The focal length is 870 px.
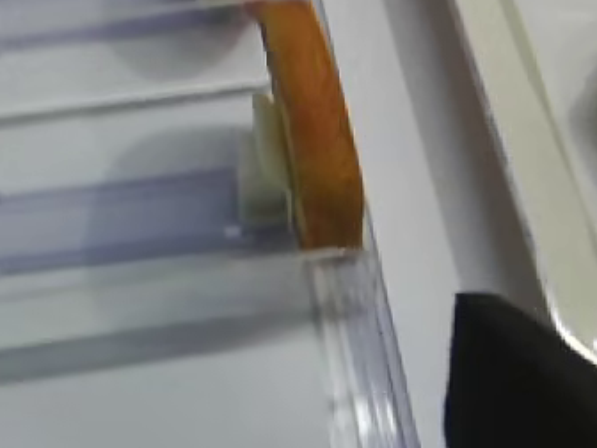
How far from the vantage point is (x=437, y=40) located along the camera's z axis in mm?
389

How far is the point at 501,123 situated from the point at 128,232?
0.503 feet

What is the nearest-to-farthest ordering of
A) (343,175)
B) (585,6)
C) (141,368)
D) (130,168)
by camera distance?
(343,175) < (141,368) < (130,168) < (585,6)

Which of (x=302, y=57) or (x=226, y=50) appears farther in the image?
(x=226, y=50)

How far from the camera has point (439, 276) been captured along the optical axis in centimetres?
34.3

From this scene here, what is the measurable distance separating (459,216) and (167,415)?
0.448 feet

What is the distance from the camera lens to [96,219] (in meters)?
0.35

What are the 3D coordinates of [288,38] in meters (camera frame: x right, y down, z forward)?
(-0.003, -0.058, 0.270)

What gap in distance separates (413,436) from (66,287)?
13.9 cm

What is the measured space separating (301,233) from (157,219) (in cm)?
8.3

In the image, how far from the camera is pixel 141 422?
31.6 centimetres

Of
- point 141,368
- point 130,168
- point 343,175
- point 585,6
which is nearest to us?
point 343,175

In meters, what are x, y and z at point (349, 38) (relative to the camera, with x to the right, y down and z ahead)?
(0.023, -0.083, 0.389)

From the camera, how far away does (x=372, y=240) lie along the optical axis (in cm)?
34.8

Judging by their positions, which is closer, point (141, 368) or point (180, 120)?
point (141, 368)

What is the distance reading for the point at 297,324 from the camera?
334mm

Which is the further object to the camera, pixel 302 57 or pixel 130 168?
pixel 130 168

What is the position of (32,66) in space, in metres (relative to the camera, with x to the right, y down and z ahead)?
(-0.119, -0.071, 0.379)

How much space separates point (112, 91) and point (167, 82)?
2.5cm

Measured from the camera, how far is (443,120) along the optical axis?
37.2 centimetres

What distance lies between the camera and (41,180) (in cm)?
35.5

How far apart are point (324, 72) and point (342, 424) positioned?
0.423 feet

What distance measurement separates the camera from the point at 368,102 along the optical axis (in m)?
0.38
